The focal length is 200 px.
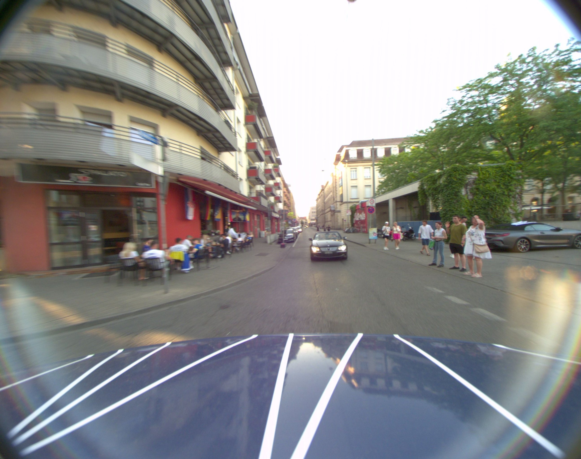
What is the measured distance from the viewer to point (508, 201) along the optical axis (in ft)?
41.9

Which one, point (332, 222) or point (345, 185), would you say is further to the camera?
point (332, 222)

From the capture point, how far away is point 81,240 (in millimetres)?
7820

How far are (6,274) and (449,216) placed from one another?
22.3 meters

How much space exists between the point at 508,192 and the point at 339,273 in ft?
44.4

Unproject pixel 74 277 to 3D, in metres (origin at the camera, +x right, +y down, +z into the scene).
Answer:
(-7.70, 1.64, 7.25)

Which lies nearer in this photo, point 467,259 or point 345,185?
point 467,259

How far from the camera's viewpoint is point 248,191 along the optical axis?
21.5 meters

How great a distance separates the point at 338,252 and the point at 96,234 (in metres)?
9.95

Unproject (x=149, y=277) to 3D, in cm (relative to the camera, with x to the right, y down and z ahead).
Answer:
(-461, 148, 660)

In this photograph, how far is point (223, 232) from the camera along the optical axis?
49.0 ft

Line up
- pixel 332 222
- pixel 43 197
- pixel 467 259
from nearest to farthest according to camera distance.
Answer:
1. pixel 467 259
2. pixel 43 197
3. pixel 332 222

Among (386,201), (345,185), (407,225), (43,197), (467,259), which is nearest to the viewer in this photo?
(467,259)

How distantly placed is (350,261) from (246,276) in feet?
16.0

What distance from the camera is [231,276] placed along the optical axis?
722 cm

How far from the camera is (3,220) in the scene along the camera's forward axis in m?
7.88

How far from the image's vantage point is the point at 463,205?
12934 millimetres

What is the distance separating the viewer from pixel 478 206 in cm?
1281

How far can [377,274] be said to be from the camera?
23.1 ft

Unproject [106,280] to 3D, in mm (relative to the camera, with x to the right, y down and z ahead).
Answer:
(-6328, 1665, 6987)

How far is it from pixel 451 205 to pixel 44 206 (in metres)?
20.2

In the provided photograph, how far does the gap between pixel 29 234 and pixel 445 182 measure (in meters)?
20.6

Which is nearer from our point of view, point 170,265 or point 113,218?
point 170,265
